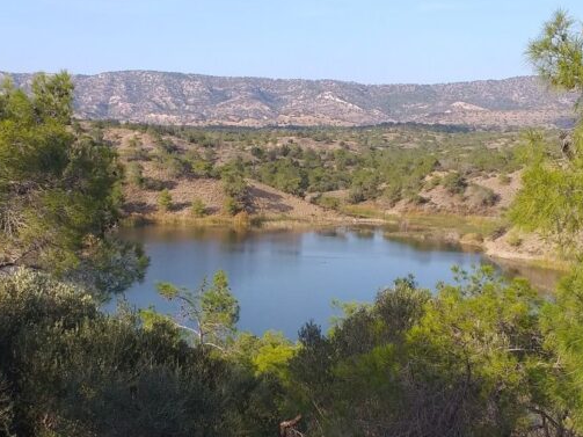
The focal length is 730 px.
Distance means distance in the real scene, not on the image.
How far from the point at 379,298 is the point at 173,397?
245 inches

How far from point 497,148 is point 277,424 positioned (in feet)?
246

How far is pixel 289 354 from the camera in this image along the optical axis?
12.4 meters

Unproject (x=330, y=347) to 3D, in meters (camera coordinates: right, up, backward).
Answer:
(0.51, -1.66, -9.49)

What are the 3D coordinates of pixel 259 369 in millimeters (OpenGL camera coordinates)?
(-557, -2571, -12460)

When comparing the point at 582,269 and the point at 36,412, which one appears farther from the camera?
the point at 36,412

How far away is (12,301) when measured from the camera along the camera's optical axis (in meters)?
9.06

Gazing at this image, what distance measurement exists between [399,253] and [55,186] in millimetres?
32077

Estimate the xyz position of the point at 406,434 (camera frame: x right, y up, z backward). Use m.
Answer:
(0.83, -1.57, -5.38)

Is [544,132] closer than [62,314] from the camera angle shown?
Yes

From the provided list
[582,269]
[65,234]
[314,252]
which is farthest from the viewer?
[314,252]

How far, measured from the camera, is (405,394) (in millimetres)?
6615

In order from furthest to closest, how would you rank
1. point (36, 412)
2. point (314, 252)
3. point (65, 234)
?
point (314, 252), point (65, 234), point (36, 412)

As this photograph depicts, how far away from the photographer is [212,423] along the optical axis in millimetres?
8045

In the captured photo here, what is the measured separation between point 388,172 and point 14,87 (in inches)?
2277

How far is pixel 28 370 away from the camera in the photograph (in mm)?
8021

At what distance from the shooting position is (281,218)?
56846 millimetres

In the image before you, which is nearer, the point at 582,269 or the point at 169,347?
the point at 582,269

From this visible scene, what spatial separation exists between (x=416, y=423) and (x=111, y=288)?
10.6m

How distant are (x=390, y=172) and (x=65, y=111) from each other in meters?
57.2

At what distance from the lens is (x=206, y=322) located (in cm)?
1676

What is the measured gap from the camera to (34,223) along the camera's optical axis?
12.2 m

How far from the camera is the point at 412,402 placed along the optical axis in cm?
600
